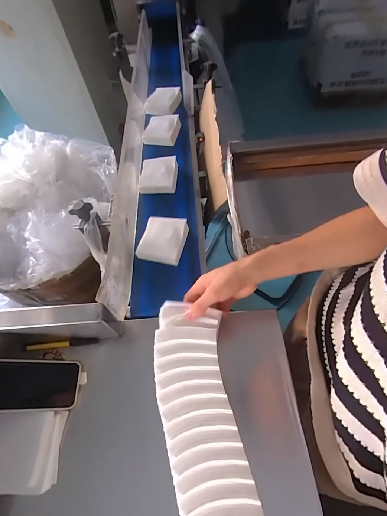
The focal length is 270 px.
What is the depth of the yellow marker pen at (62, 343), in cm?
50.2
